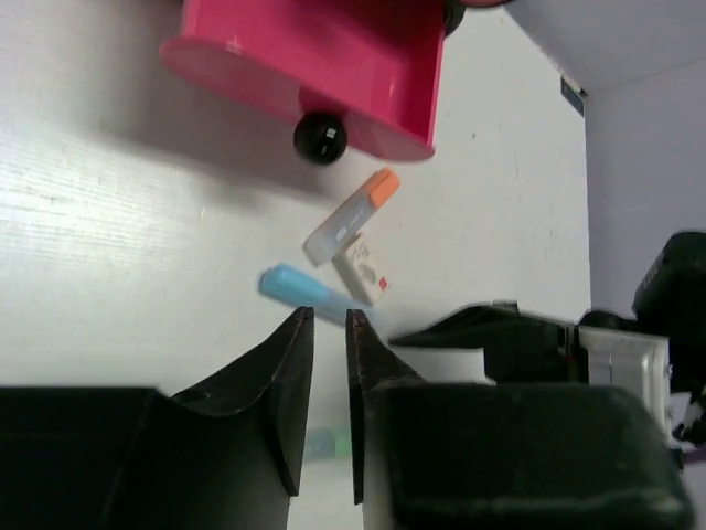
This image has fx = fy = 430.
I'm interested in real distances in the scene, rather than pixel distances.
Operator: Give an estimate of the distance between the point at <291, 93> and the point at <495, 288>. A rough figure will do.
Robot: 390 mm
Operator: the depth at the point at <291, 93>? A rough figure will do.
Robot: 222 mm
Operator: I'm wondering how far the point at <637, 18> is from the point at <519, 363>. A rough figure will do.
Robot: 649 mm
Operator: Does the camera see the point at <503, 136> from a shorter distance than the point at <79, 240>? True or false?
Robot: false
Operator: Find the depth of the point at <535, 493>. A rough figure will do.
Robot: 29 mm
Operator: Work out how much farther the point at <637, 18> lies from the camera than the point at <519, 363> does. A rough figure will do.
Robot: 353 mm
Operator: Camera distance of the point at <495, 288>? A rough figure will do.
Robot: 528 mm
